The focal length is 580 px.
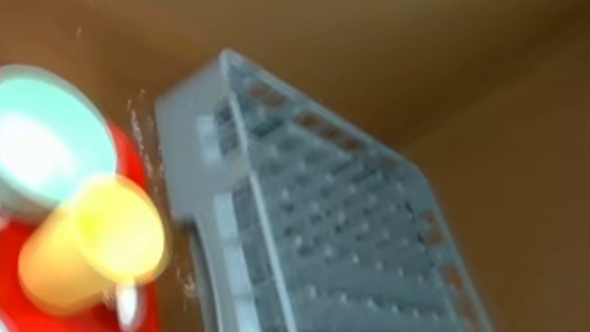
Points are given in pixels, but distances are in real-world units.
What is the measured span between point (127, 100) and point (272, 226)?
22.1 centimetres

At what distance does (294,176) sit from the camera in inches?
24.30

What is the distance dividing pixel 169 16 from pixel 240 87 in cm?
16.6

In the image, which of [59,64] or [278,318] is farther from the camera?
[59,64]

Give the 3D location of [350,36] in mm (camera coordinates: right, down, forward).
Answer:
(83, -193, 859)

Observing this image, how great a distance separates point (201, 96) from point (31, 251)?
0.256 metres

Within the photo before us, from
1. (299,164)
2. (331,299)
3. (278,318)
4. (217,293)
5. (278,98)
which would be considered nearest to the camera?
(278,318)

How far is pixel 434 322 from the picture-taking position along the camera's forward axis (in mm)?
709

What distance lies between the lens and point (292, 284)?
1.633ft

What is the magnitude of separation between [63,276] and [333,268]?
0.281 meters

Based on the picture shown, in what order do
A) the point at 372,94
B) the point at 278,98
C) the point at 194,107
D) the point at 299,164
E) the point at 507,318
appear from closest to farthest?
the point at 194,107 → the point at 299,164 → the point at 278,98 → the point at 507,318 → the point at 372,94

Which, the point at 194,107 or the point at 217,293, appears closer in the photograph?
the point at 217,293

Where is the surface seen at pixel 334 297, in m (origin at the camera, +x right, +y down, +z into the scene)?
(0.038, 0.125, 0.553)

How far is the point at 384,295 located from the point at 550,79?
1.807ft

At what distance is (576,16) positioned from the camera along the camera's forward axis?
3.159ft

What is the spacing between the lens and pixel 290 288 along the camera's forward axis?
1.619 feet

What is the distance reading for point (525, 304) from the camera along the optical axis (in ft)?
2.860

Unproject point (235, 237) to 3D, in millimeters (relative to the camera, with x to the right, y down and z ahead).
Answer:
(-54, 64, 523)

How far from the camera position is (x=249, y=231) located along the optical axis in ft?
1.703

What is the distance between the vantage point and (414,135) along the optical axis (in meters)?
1.081

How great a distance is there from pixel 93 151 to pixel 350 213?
316mm

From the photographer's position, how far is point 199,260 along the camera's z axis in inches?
21.85

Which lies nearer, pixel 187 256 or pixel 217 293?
pixel 217 293
